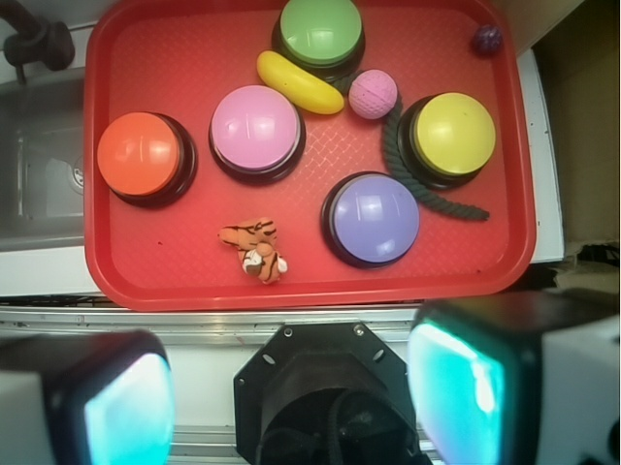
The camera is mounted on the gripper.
Please determine how far apart the red tray at pixel (146, 58) and the yellow banana toy at pixel (299, 83) are. Give it in mm. Number only.
Answer: 158
The orange button at pixel (143, 155) is how far from the camera, in mm? Number only.
Answer: 260
how far between the small orange plush tiger at pixel (255, 250) and the orange button at pixel (143, 155)
Give it in mm. Number only.
Answer: 122
how far away is the point at (619, 273) from the point at (314, 141)
Give it in mm. Number only.
Answer: 313
Where along the depth axis is the red tray at pixel (146, 58), counting from the camera, in mm? Number only.
Answer: 301
what is distance of the yellow banana toy at pixel (299, 83) to the camera
Give it in mm. Number only.
Answer: 273
